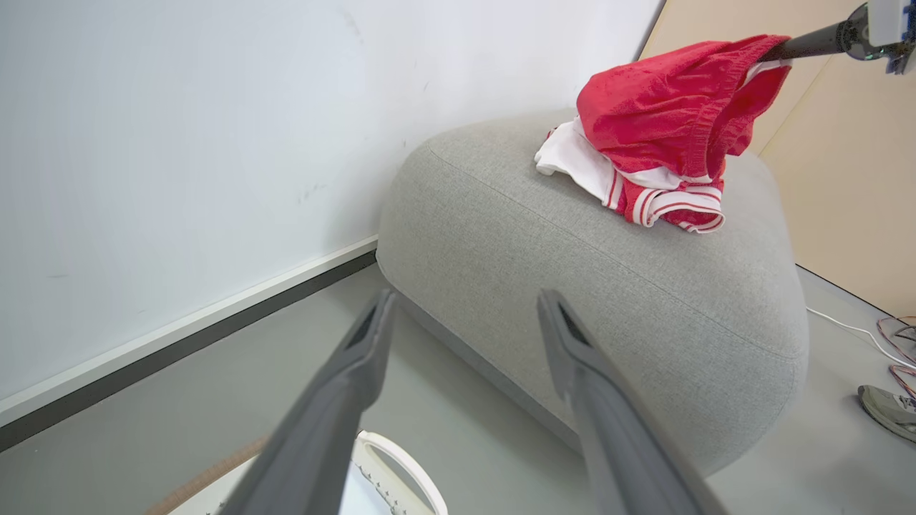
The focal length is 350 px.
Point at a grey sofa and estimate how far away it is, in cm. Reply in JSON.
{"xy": [680, 300], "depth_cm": 35.3}
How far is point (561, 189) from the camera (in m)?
0.425
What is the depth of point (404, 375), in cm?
57.5
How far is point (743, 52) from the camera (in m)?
0.312
